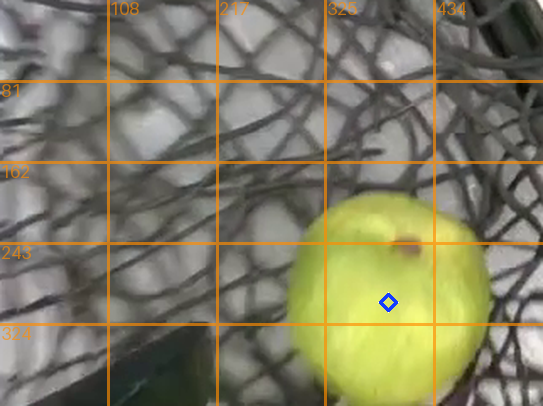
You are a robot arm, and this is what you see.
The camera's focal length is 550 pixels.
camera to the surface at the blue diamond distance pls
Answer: approx. 18.3 centimeters
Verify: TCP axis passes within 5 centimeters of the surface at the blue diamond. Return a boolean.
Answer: true
